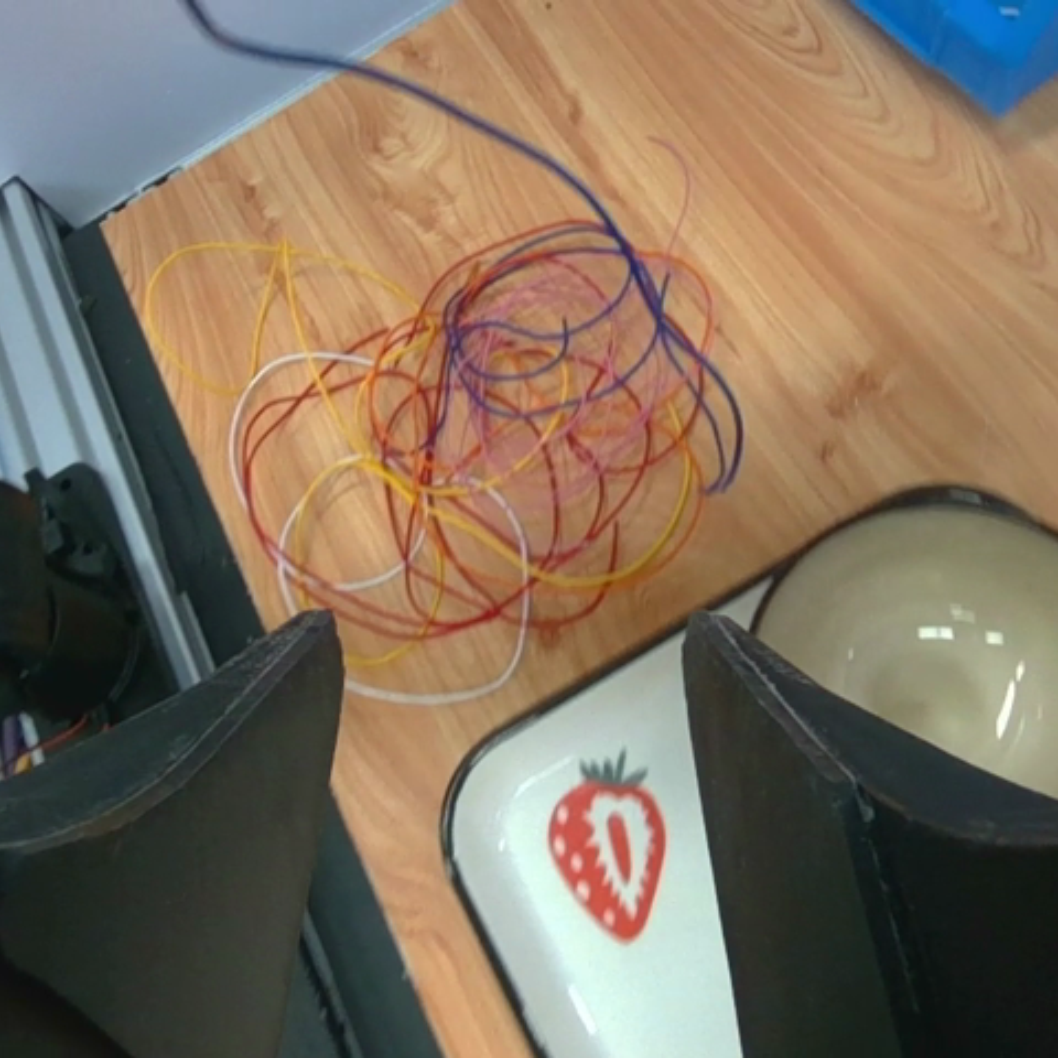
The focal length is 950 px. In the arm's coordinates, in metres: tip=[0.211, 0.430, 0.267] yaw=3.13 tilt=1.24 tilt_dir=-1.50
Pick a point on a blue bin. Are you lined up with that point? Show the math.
Blue bin: at (1017, 60)
Spot straight below the gripper: (661, 774)
Offset right in the picture ≈ 0.165 m
Offset up in the picture ≈ 0.270 m
Picture right, in the arm's axes = (cos(yaw), sin(yaw)) = (cos(3.13), sin(3.13)) = (-1.000, 0.012)
Picture up, in the arm's axes = (-sin(yaw), cos(yaw)) = (-0.012, -1.000)
Move = offset right · picture right + offset up · picture up = 0.165 · (-1.000, 0.012) + 0.270 · (-0.012, -1.000) = (-0.168, -0.268) m
New position = tip + move = (0.211, 0.430) + (-0.168, -0.268) = (0.043, 0.162) m
Distance to move = √((-0.168)² + (-0.268)²) = 0.316 m
Lined up (within 0.02 m)? 0.316 ≥ 0.02, so no
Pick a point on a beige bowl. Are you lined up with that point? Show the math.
Beige bowl: at (937, 611)
Spot straight below the gripper: (661, 774)
Offset right in the picture ≈ 0.106 m
Offset up in the picture ≈ 0.052 m
Picture right, in the arm's axes = (cos(yaw), sin(yaw)) = (cos(3.13), sin(3.13)) = (-1.000, 0.012)
Picture up, in the arm's axes = (-sin(yaw), cos(yaw)) = (-0.012, -1.000)
Move = offset right · picture right + offset up · picture up = 0.106 · (-1.000, 0.012) + 0.052 · (-0.012, -1.000) = (-0.107, -0.051) m
New position = tip + move = (0.211, 0.430) + (-0.107, -0.051) = (0.104, 0.379) m
Distance to move = √((-0.107)² + (-0.051)²) = 0.119 m
Lined up (within 0.02 m)? 0.119 ≥ 0.02, so no
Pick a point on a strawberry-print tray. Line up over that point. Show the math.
Strawberry-print tray: at (574, 836)
Spot straight below the gripper: (661, 774)
Offset right in the picture ≈ -0.037 m
Offset up in the picture ≈ -0.023 m
Picture right, in the arm's axes = (cos(yaw), sin(yaw)) = (cos(3.13), sin(3.13)) = (-1.000, 0.012)
Picture up, in the arm's axes = (-sin(yaw), cos(yaw)) = (-0.012, -1.000)
Move = offset right · picture right + offset up · picture up = -0.037 · (-1.000, 0.012) + (-0.023) · (-0.012, -1.000) = (0.037, 0.023) m
New position = tip + move = (0.211, 0.430) + (0.037, 0.023) = (0.248, 0.453) m
Distance to move = √(0.037² + 0.023²) = 0.044 m
Lined up before moving (within 0.02 m)? 0.044 ≥ 0.02, so no
